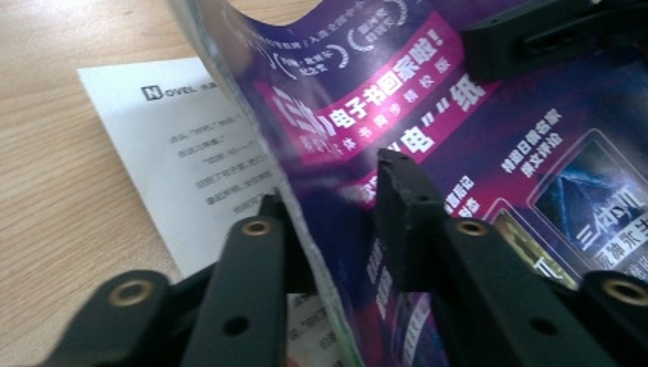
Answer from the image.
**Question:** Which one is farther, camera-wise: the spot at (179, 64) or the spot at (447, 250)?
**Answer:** the spot at (179, 64)

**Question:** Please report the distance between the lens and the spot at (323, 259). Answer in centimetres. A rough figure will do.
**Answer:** 8 centimetres

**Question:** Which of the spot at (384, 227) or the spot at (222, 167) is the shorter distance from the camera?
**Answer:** the spot at (384, 227)

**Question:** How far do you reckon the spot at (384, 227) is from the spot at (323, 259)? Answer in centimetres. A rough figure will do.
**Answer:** 2 centimetres

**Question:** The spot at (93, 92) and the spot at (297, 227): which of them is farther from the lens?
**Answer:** the spot at (93, 92)

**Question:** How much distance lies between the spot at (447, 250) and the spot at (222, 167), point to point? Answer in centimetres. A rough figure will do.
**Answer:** 9 centimetres

